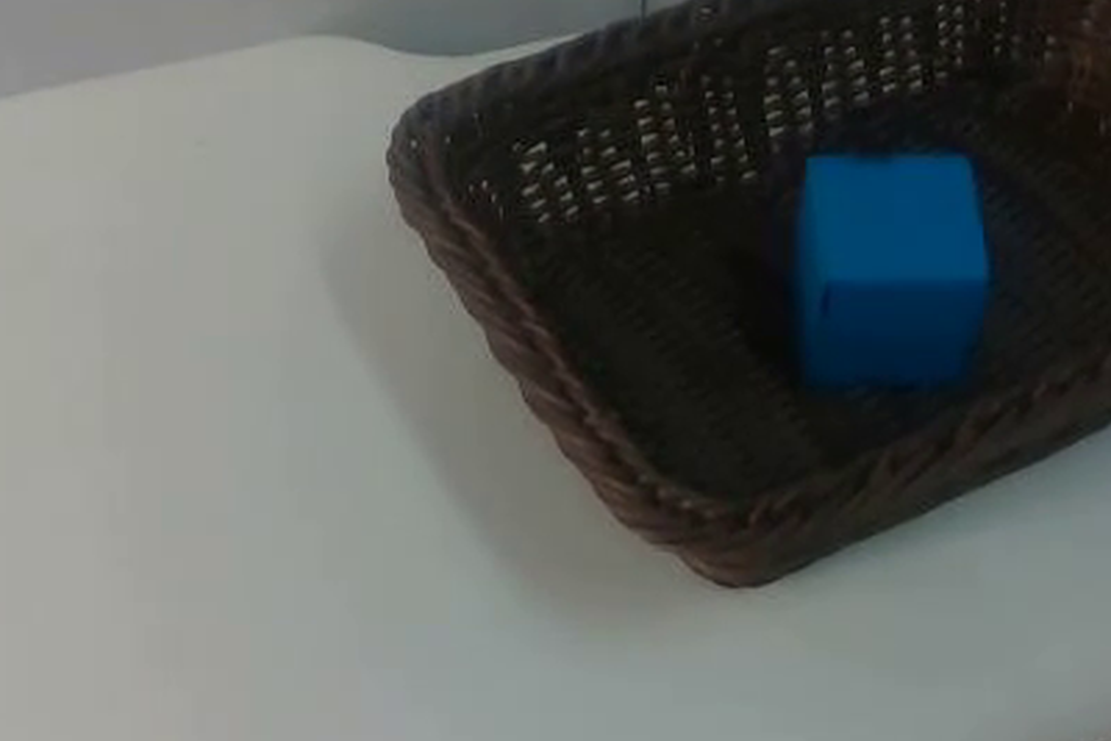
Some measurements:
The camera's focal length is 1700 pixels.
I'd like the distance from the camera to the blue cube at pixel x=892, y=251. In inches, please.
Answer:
19.4 inches
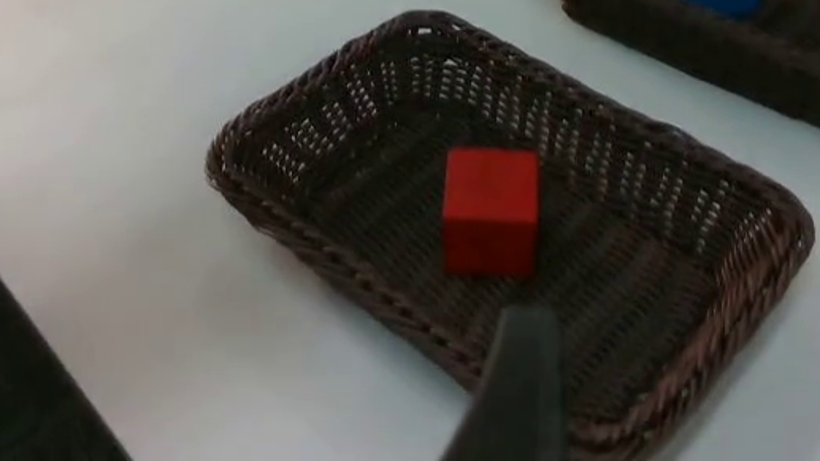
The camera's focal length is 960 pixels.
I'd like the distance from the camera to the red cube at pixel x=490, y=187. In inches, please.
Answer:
20.2 inches
